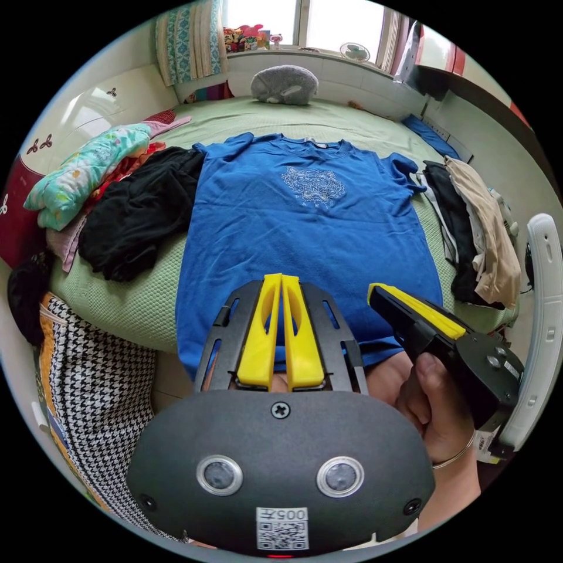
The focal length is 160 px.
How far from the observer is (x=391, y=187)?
0.347m

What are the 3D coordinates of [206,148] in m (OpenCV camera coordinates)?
(-0.204, -0.353, 0.312)

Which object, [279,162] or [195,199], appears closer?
[195,199]

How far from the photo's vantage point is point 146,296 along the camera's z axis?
0.252 metres

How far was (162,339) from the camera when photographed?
25.8 centimetres

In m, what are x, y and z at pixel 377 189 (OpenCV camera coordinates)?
(0.242, -0.245, 0.346)

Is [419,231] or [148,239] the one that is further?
[419,231]

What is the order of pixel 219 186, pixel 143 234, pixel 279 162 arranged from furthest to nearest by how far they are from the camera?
1. pixel 279 162
2. pixel 219 186
3. pixel 143 234

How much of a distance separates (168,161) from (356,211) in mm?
583

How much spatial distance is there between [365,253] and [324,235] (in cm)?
8.3

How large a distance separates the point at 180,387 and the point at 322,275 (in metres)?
0.836

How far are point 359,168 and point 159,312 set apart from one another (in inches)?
24.26

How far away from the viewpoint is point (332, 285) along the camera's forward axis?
10.20 inches

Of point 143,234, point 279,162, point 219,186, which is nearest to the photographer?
point 143,234

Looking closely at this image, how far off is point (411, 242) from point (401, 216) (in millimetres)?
75

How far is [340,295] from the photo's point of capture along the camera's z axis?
0.255 m

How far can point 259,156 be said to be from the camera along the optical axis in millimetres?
363

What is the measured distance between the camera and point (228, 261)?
27.0cm

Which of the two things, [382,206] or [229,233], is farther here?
[382,206]

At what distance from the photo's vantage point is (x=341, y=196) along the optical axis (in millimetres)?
329

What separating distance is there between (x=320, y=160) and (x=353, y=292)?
0.376 metres

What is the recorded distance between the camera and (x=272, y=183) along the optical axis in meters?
0.321

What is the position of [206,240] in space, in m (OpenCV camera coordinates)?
(-0.143, -0.080, 0.274)
